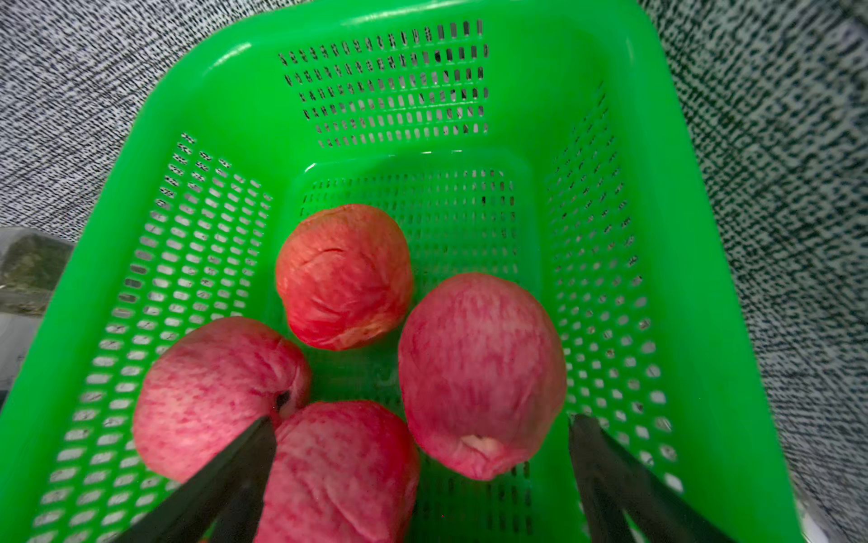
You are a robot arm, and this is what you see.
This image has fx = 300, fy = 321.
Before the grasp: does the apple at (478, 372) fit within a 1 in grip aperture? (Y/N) N
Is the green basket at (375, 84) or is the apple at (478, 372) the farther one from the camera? green basket
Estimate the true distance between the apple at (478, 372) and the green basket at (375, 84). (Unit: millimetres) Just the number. 178
